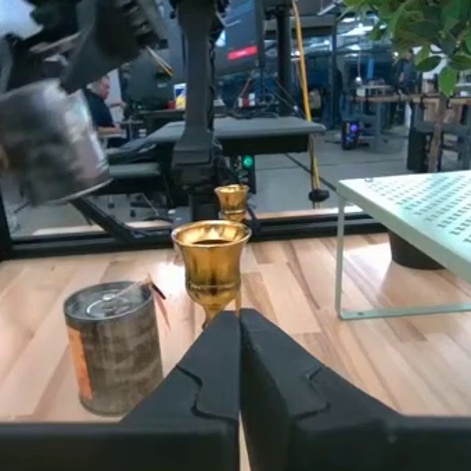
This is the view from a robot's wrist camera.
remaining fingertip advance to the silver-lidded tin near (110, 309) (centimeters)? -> Roughly 21.7 centimeters.
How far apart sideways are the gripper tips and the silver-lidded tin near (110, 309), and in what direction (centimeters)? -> Approximately 7.8 centimeters to the left.
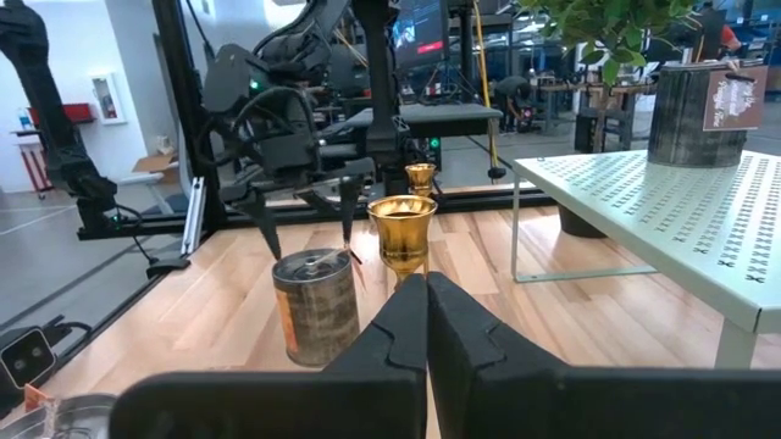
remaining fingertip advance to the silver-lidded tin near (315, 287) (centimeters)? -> Roughly 20.4 centimeters.
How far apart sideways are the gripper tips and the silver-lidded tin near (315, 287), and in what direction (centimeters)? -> Approximately 7.4 centimeters to the left.
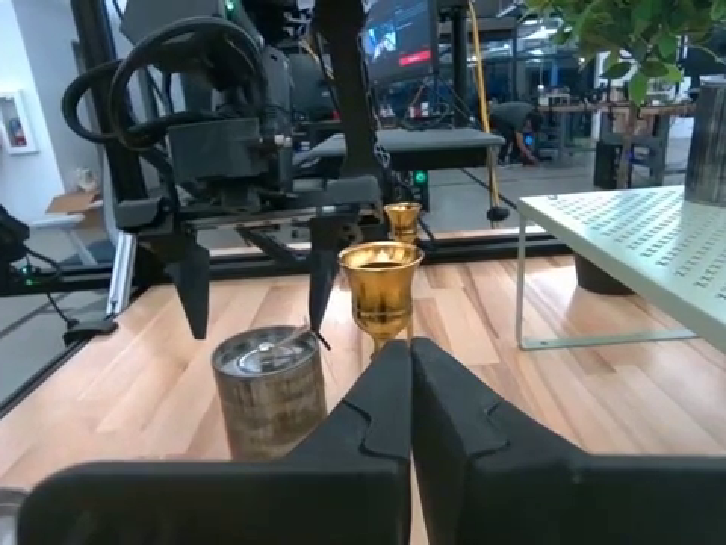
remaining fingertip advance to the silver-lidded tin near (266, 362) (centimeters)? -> Roughly 19.6 centimeters.
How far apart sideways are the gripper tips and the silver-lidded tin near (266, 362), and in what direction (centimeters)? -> Approximately 7.6 centimeters to the left.
